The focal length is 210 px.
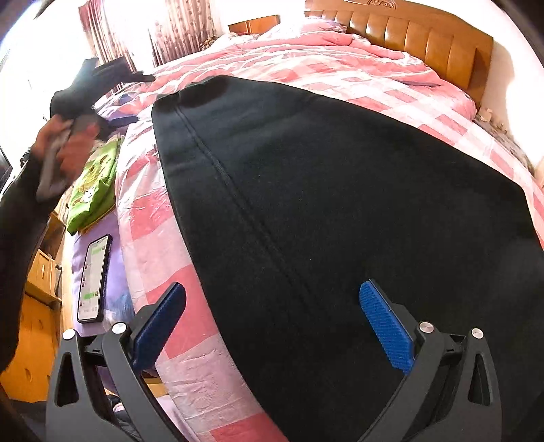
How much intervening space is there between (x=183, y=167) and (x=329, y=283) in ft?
0.591

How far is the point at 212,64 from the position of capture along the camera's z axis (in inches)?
24.31

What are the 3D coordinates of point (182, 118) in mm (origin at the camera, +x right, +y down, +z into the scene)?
(-144, -174, 277)

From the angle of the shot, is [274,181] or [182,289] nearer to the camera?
[182,289]

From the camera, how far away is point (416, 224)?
11.8cm

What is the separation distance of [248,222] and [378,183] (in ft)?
0.331

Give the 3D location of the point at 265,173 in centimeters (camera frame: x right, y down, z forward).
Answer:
(-0.7, -4.5, 17.0)

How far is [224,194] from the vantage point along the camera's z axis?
0.541ft

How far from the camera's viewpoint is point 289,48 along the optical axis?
2.515 ft

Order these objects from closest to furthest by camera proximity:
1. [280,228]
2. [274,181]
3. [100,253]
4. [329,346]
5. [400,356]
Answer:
[400,356]
[329,346]
[280,228]
[274,181]
[100,253]

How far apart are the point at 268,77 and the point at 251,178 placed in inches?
14.03

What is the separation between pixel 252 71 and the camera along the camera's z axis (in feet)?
1.320

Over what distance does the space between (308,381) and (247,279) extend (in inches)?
2.73

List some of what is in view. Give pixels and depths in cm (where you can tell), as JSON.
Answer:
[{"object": "green packet", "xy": [95, 180]}, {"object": "phone", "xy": [93, 278]}, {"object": "pink checked bedspread", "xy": [340, 71], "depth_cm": 38.9}, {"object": "wooden headboard", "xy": [424, 37]}]

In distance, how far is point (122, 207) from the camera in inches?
7.60

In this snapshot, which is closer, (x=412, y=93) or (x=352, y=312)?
(x=352, y=312)

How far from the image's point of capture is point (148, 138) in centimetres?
27.2

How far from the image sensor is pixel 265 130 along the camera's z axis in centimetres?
20.9
